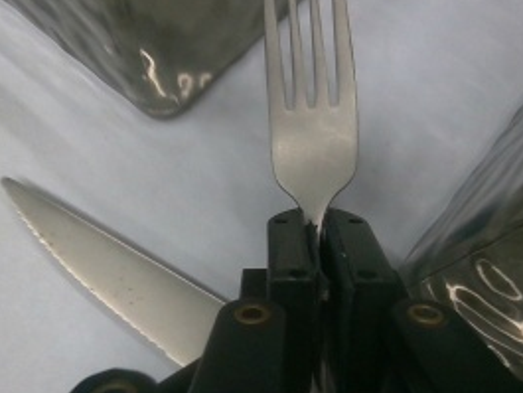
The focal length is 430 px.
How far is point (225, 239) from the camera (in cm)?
13.0
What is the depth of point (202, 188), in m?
0.135
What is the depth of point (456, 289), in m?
0.086
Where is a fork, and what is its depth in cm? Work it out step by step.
Location: (310, 121)
Edges: (270, 110), (357, 106)
Size in pixels = √((357 - 270)² + (110 - 106)²) = 87 px
True size ≈ 2.1 cm
Distance = focal length · true size / size in pixels = 430 · 2.1 / 87 = 10.4 cm
